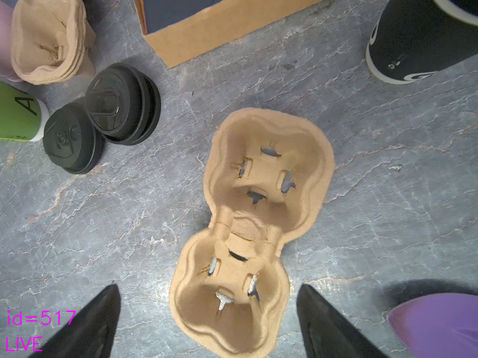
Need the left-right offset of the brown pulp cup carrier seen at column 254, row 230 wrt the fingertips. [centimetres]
4.4 centimeters right
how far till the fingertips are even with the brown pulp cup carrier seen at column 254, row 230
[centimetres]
8.6 centimeters
